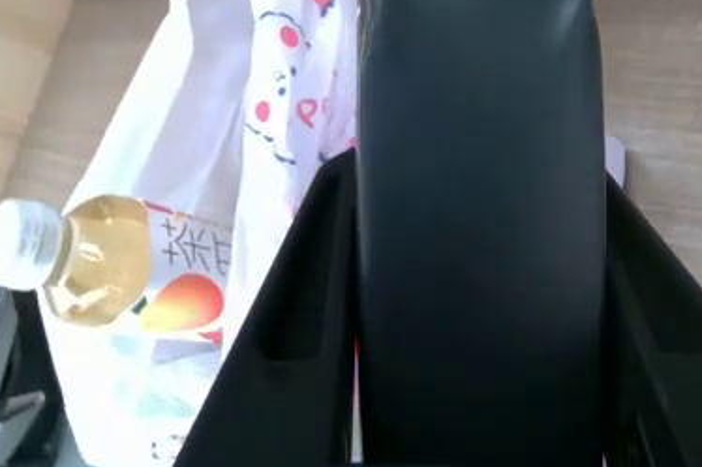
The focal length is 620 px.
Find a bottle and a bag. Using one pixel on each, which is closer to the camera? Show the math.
Bottle: at (124, 261), depth ≈ 29.7 cm
Bag: at (186, 130), depth ≈ 44.7 cm
Depths: 29.7 < 44.7
Closer to the camera: bottle
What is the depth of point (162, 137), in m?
0.437
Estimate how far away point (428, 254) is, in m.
0.085
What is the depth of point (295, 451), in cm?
6.9
